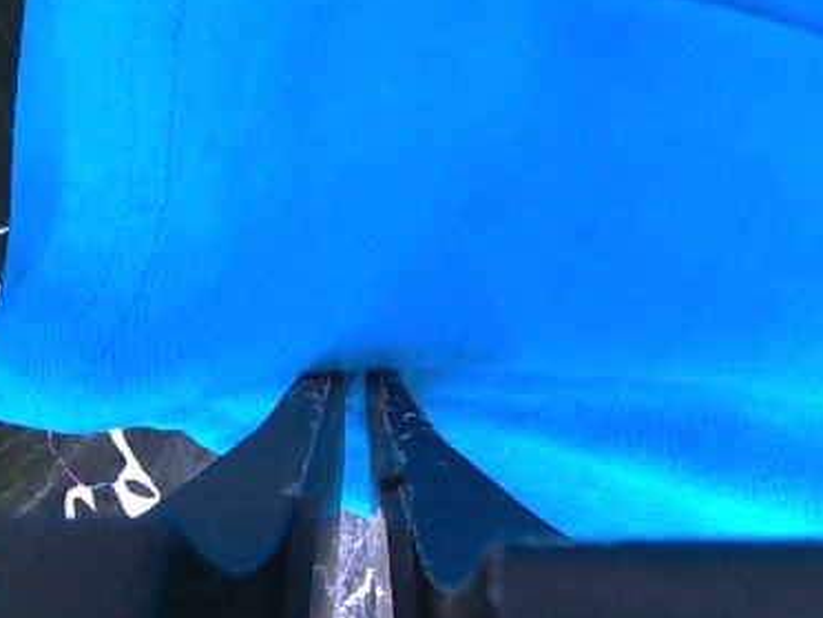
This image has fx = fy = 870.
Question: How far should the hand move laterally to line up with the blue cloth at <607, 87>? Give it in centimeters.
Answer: right: 3.5

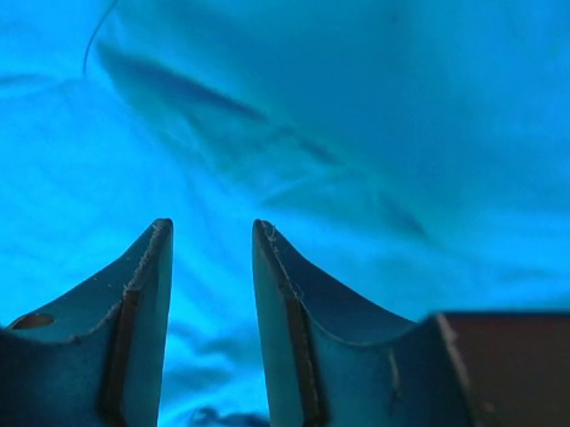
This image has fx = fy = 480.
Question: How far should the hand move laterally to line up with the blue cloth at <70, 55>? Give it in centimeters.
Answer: left: 4.7

